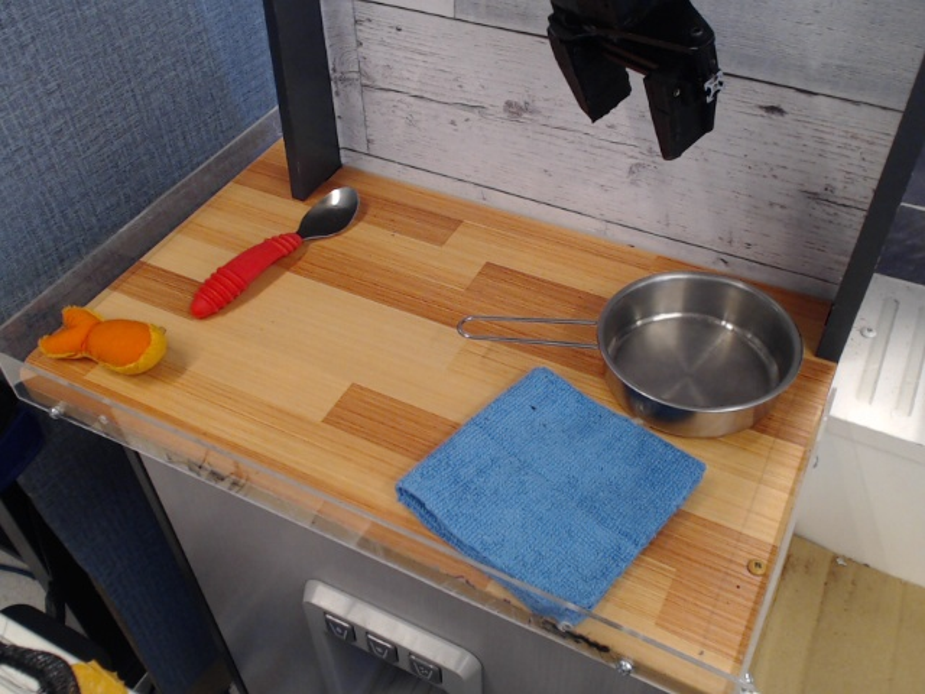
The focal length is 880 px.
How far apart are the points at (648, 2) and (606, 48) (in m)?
0.035
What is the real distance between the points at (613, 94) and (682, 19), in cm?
8.5
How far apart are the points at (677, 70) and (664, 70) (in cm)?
0.6
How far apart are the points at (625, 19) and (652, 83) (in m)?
0.028
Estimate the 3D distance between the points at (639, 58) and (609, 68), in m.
0.049
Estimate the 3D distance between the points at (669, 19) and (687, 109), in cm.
4.4
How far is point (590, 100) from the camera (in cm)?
43.4
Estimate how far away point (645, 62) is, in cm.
38.2
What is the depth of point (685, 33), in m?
0.353
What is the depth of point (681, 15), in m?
0.360
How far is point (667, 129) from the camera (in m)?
0.389
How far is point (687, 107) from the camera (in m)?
0.377
